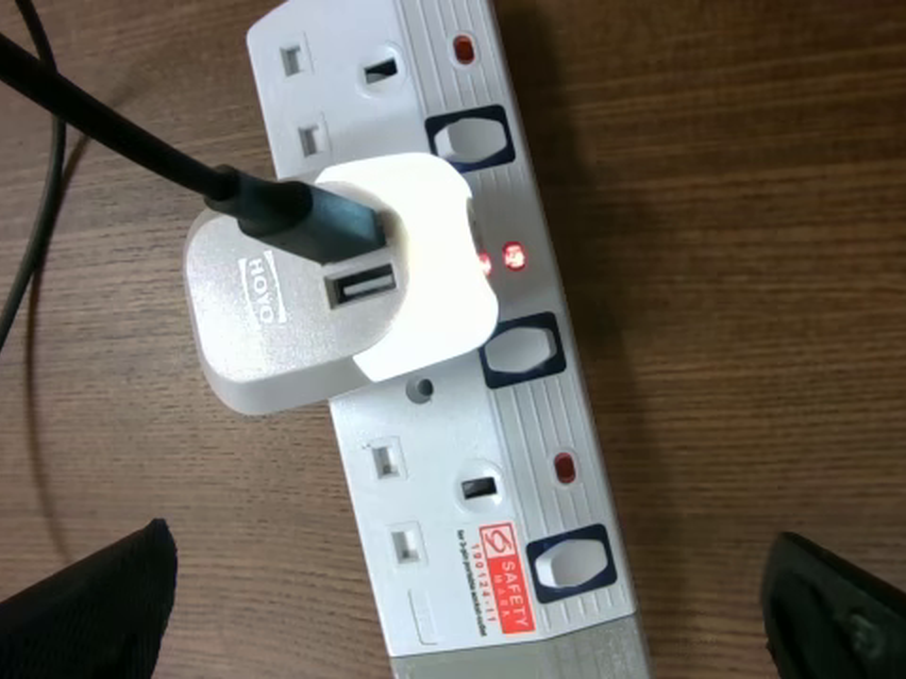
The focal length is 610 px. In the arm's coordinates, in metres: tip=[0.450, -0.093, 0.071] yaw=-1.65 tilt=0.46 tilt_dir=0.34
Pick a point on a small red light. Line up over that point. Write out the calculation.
Small red light: at (516, 253)
Going straight down, the gripper lands at: (516, 477)
Gap right in the picture: about 0.000 m
Gap up in the picture: about 0.055 m
Picture right, in the arm's axes = (cos(yaw), sin(yaw)) = (cos(-1.65), sin(-1.65)) = (-0.079, -0.997)
Picture up, in the arm's axes = (-sin(yaw), cos(yaw)) = (0.997, -0.079)
Move = gap right * picture right + gap up * picture up = 0.000 * (-0.079, -0.997) + 0.055 * (0.997, -0.079) = (0.055, -0.004) m
Goal = tip + move = (0.450, -0.093) + (0.055, -0.004) = (0.505, -0.097) m
Distance to move = sqrt(0.055^2 + (-0.004)^2) = 0.055 m
Lined up before moving (within 0.02 m)? 0.055 >= 0.02, so no
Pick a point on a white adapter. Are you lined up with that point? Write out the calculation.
White adapter: at (310, 329)
Going straight down, the gripper lands at: (516, 477)
Gap right in the picture: about -0.038 m
Gap up in the picture: about 0.036 m
Picture right, in the arm's axes = (cos(yaw), sin(yaw)) = (cos(-1.65), sin(-1.65)) = (-0.079, -0.997)
Picture up, in the arm's axes = (-sin(yaw), cos(yaw)) = (0.997, -0.079)
Move = gap right * picture right + gap up * picture up = -0.038 * (-0.079, -0.997) + 0.036 * (0.997, -0.079) = (0.039, 0.035) m
Goal = tip + move = (0.450, -0.093) + (0.039, 0.035) = (0.489, -0.058) m
Distance to move = sqrt(0.039^2 + 0.035^2) = 0.052 m
Lined up (within 0.02 m)? 0.052 >= 0.02, so no
